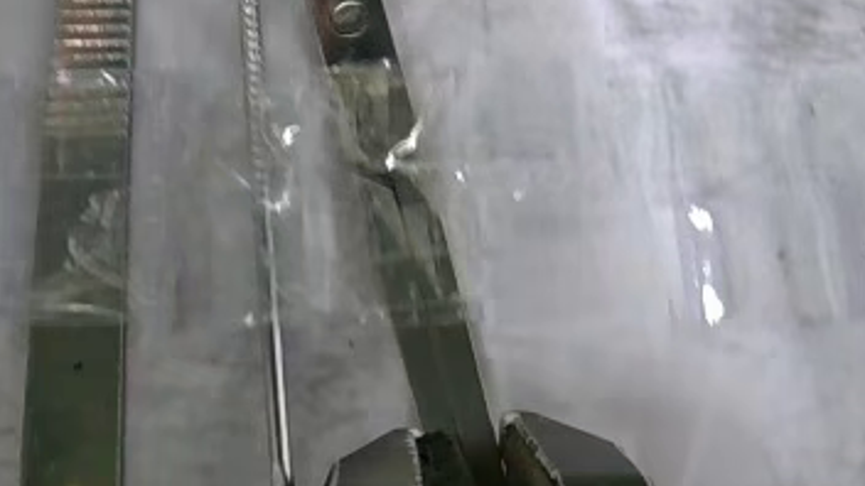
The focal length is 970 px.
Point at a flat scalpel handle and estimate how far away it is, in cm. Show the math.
Pixel: (70, 374)
Endpoints: (34, 238), (125, 243)
Apparent size = √((125 − 34)² + (243 − 238)²) = 91 px
Actual size ≈ 1.1 cm
Depth = focal length × actual size / apparent size = 970 × 1.1 / 91 = 11.7 cm
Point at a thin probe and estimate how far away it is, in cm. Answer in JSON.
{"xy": [276, 364], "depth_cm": 11.3}
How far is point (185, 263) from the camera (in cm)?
11.5
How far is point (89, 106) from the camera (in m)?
0.118
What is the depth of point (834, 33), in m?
0.126
